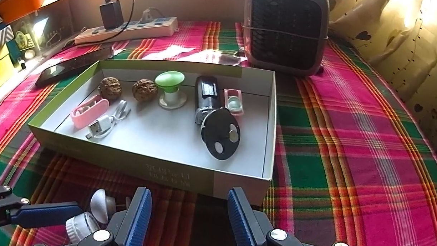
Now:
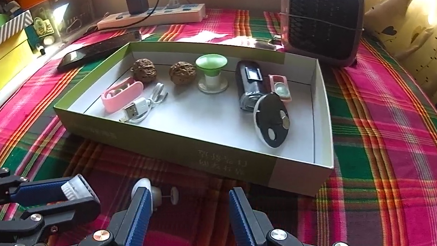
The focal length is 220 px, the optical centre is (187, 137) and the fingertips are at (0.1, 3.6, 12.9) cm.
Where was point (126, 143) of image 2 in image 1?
[90, 158]
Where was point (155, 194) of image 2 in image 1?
[110, 203]
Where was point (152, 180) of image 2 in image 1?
[109, 191]
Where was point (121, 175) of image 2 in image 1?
[85, 187]
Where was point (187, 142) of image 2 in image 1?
[137, 158]
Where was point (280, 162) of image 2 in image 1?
[218, 175]
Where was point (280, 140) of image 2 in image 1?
[228, 153]
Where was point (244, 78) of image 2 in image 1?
[199, 94]
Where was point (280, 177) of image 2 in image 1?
[224, 188]
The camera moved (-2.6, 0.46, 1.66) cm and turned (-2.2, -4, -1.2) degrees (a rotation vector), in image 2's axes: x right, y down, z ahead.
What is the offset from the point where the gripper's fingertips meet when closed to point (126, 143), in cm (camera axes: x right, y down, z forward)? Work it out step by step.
Same point in image 1: (90, 158)
Lens distortion: too large to triangulate
Estimated depth ≈ 17.4 cm
Right of the camera = (x − centre x) × depth / focal length = (126 − 187) × 17.4 / 220 = -4.8 cm
Down from the camera = (y − centre y) × depth / focal length = (143 − 137) × 17.4 / 220 = 0.5 cm
From the fingertips = (right, down, depth) − fingertips = (-4.8, 0.5, 17.4) − (0.1, 3.6, 12.9) = (-4.9, -3.1, 4.5) cm
Between the fingers? no
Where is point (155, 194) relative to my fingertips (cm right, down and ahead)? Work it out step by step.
Same point in image 1: (110, 203)
Lens distortion: too large to triangulate
Estimated depth ≈ 13.3 cm
Right of the camera = (x − centre x) × depth / focal length = (155 − 187) × 13.3 / 220 = -1.9 cm
Down from the camera = (y − centre y) × depth / focal length = (194 − 137) × 13.3 / 220 = 3.4 cm
From the fingertips = (right, down, depth) − fingertips = (-1.9, 3.4, 13.3) − (0.1, 3.6, 12.9) = (-2.0, -0.2, 0.4) cm
Between the fingers? maybe
